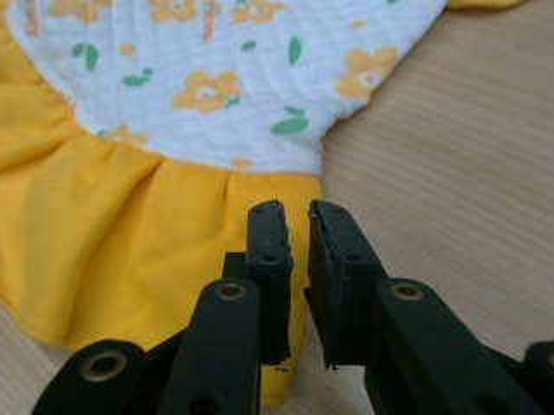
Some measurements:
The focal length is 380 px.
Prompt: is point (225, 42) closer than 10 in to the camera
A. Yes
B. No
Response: A. Yes

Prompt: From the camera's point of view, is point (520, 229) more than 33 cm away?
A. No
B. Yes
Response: A. No

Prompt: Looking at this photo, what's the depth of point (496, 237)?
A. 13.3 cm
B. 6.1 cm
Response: A. 13.3 cm

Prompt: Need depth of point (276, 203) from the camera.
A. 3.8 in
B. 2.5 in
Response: A. 3.8 in

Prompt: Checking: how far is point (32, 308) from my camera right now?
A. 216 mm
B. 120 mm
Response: B. 120 mm

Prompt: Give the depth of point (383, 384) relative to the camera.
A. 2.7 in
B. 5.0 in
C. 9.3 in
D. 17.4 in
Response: A. 2.7 in

